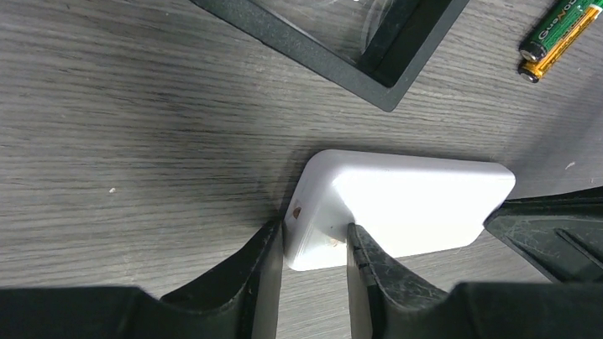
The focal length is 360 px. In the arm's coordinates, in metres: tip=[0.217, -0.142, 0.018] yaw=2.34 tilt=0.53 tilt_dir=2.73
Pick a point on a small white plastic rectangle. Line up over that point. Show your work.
Small white plastic rectangle: pixel (422, 201)
Where the gripper would land: (311, 228)
Offset right in the picture ≈ 0.052 m
Offset up in the picture ≈ 0.000 m
Picture right, in the arm's axes = (cos(yaw), sin(yaw)) = (cos(2.34), sin(2.34)) = (-0.696, 0.718)
Picture up, in the arm's axes = (-sin(yaw), cos(yaw)) = (-0.718, -0.696)
Move = offset right * picture right + offset up * picture up = 0.052 * (-0.696, 0.718) + 0.000 * (-0.718, -0.696) = (-0.036, 0.037) m
New position = tip + move = (0.217, -0.142) + (-0.036, 0.037) = (0.181, -0.105) m
Length of the move = sqrt((-0.036)^2 + 0.037^2) = 0.052 m
Lined up before the move (within 0.02 m)? 0.052 >= 0.02, so no
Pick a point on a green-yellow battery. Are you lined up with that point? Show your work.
Green-yellow battery: pixel (564, 14)
Where the gripper would land: (311, 228)
Offset right in the picture ≈ 0.117 m
Offset up in the picture ≈ 0.070 m
Picture right, in the arm's axes = (cos(yaw), sin(yaw)) = (cos(2.34), sin(2.34)) = (-0.696, 0.718)
Picture up, in the arm's axes = (-sin(yaw), cos(yaw)) = (-0.718, -0.696)
Move = offset right * picture right + offset up * picture up = 0.117 * (-0.696, 0.718) + 0.070 * (-0.718, -0.696) = (-0.132, 0.035) m
New position = tip + move = (0.217, -0.142) + (-0.132, 0.035) = (0.085, -0.107) m
Length of the move = sqrt((-0.132)^2 + 0.035^2) = 0.137 m
Lined up (within 0.02 m)? 0.137 >= 0.02, so no
